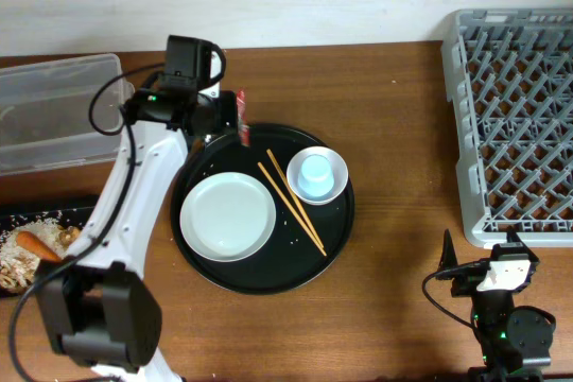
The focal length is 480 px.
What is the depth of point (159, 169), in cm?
52.1
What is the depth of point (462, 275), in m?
0.703
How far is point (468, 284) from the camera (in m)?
0.705
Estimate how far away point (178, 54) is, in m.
0.606
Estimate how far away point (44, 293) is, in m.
0.442
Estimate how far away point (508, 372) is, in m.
0.640
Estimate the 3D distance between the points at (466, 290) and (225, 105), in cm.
45.8
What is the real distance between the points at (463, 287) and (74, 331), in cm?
51.7
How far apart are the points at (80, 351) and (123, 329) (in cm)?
6.4
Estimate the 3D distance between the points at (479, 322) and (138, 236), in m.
0.491
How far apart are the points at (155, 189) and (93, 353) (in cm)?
17.4
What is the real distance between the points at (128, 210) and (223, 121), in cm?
29.4
